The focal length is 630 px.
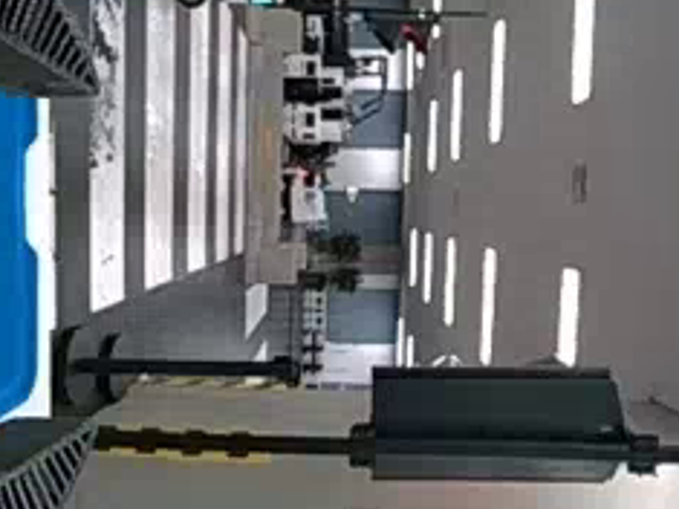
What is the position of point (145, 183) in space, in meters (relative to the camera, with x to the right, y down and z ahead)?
(-1.039, -0.381, 3.321)

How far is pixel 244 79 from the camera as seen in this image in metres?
6.410

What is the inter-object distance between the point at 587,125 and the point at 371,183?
6.779 meters

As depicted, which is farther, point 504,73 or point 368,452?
point 504,73

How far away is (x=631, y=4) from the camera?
376.1 centimetres

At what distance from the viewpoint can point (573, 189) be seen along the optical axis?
14.994ft

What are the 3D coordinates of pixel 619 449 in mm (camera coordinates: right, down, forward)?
(764, 534, 1723)

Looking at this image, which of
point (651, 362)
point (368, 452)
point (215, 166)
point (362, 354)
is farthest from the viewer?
point (362, 354)

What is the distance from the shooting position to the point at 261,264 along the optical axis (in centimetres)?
750.0

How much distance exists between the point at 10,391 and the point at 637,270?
11.964 ft

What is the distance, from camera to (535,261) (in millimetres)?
5297

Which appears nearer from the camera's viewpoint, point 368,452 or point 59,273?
point 368,452

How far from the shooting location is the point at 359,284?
11207 millimetres

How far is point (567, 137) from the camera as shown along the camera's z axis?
4.700 m

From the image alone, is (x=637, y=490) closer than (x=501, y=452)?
No

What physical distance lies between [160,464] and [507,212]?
454.6cm

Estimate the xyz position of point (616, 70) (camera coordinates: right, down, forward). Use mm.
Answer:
(1717, -1141, 3924)

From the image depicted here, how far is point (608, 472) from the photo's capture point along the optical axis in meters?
1.857

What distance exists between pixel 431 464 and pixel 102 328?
165.9 cm

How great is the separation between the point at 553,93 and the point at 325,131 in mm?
5320

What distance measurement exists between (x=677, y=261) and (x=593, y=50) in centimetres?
181.6

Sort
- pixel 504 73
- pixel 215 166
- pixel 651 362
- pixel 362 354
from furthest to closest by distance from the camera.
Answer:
pixel 362 354 > pixel 504 73 > pixel 215 166 > pixel 651 362

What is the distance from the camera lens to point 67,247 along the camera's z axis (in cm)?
241.3
